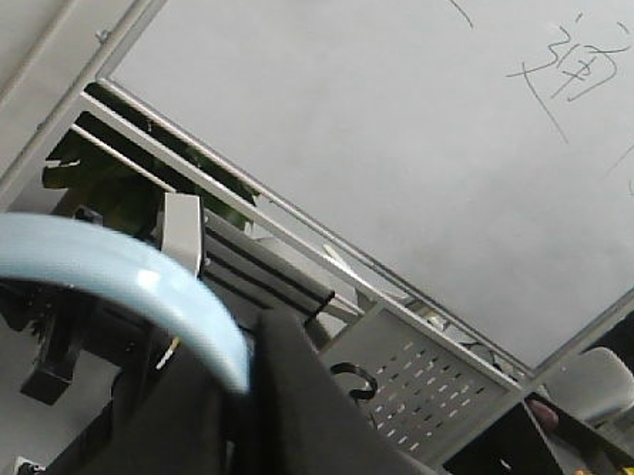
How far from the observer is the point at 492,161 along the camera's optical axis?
1392mm

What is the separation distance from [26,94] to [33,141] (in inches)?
14.34

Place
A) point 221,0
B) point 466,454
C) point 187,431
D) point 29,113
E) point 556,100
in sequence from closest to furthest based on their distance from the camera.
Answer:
point 187,431 → point 221,0 → point 556,100 → point 29,113 → point 466,454

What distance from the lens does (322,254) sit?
4.697 ft

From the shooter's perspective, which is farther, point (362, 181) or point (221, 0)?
point (362, 181)

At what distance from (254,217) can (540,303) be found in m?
0.681

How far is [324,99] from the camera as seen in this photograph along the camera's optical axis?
49.69 inches

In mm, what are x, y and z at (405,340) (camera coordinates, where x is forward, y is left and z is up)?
(1603, -191, -224)

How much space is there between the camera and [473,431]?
177.4 centimetres

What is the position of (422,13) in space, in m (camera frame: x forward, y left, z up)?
(1.200, -0.179, 0.380)

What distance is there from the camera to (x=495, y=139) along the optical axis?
1365 millimetres

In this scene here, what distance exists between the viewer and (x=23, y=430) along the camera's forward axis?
5.301 feet

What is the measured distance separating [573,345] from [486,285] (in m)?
0.286

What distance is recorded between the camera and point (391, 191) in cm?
139.6

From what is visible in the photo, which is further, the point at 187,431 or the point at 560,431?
the point at 560,431

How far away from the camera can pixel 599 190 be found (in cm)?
147.1

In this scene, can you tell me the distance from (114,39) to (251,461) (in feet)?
3.699

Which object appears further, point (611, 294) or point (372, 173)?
point (611, 294)

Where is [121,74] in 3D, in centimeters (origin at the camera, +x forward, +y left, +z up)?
(118.0, 33.7, 28.1)

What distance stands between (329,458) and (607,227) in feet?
5.139

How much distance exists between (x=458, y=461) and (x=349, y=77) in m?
1.082

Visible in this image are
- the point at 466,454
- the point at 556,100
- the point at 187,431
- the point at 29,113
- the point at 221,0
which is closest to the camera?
the point at 187,431

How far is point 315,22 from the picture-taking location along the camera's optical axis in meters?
1.179
